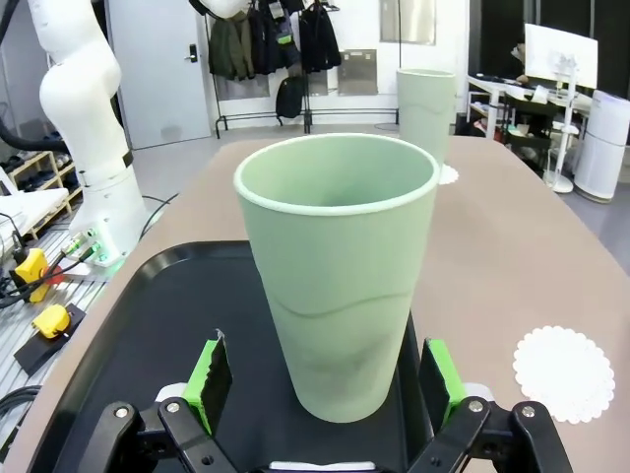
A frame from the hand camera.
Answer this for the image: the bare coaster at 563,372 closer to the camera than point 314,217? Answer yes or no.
No.

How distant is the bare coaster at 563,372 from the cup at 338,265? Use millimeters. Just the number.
228

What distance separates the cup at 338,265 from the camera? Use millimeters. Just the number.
125

